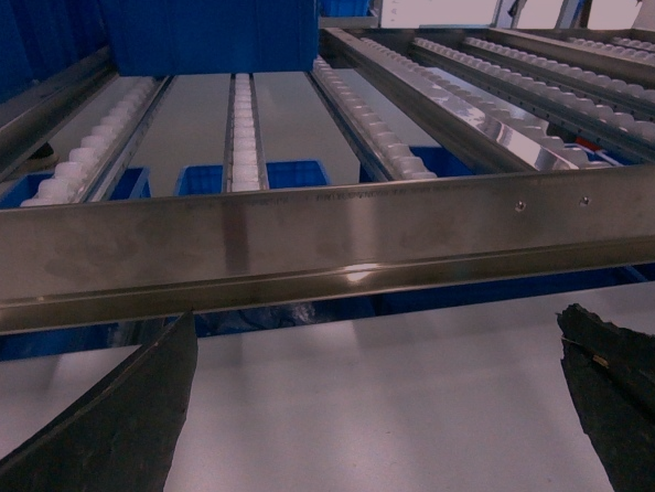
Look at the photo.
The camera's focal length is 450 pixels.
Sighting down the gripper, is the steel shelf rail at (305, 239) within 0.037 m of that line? nope
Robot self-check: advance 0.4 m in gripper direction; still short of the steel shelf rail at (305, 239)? nope
